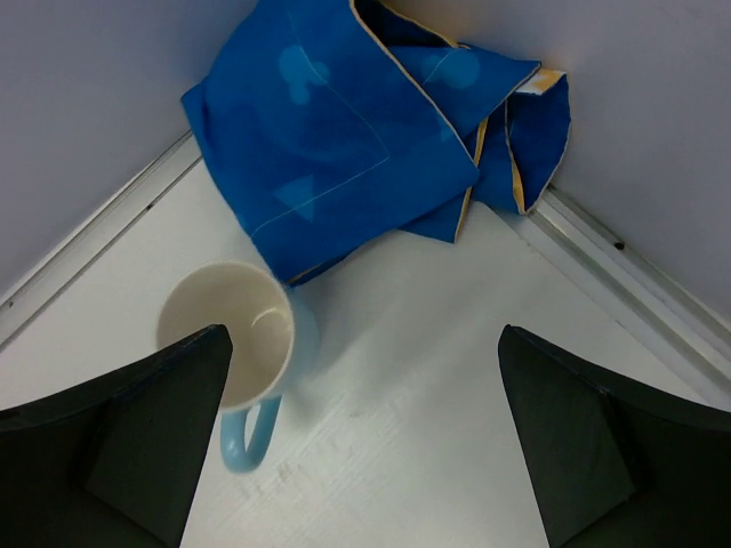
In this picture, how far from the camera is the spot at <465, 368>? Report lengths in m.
Roughly 0.316 m from the viewpoint.

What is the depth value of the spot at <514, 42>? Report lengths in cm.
It's about 27.4 cm away.

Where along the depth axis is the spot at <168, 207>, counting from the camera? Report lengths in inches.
14.9 in, roughly.

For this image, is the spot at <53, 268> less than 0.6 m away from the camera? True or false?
true

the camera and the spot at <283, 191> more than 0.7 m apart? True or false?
false

